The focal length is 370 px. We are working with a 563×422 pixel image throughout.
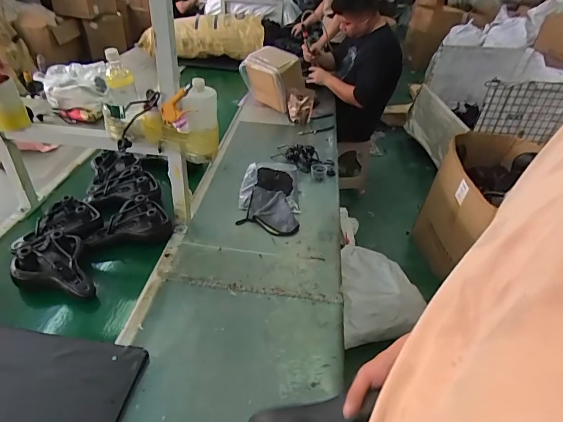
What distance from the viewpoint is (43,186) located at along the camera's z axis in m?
1.360

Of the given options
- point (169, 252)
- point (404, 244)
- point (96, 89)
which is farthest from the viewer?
point (404, 244)

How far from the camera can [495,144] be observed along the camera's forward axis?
196.4cm

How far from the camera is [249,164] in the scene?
1.482 m

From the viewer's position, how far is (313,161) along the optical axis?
151.4cm

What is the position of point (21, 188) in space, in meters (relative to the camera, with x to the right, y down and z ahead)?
(-0.838, -0.072, 1.157)

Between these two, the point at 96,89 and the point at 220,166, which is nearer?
the point at 220,166

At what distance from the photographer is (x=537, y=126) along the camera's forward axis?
7.788ft

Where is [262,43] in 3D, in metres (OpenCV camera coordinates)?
(-0.137, -1.125, 2.482)

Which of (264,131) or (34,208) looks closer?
(34,208)

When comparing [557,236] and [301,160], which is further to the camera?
[301,160]

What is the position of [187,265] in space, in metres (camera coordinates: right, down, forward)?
(-0.270, 0.155, 1.039)

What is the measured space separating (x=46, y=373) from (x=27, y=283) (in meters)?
0.275

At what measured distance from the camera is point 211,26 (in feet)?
7.592

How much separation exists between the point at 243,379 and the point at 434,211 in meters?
1.455

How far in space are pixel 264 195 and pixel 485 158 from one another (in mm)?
1310

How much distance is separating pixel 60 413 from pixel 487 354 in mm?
791

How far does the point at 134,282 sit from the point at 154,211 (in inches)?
14.51

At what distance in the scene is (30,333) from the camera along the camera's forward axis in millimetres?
819

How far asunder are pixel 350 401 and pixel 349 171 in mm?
2216

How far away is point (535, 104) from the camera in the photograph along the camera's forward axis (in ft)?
7.568

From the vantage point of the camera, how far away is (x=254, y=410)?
752 millimetres

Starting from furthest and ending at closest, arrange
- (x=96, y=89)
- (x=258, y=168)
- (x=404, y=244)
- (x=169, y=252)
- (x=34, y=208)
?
(x=404, y=244), (x=96, y=89), (x=258, y=168), (x=34, y=208), (x=169, y=252)
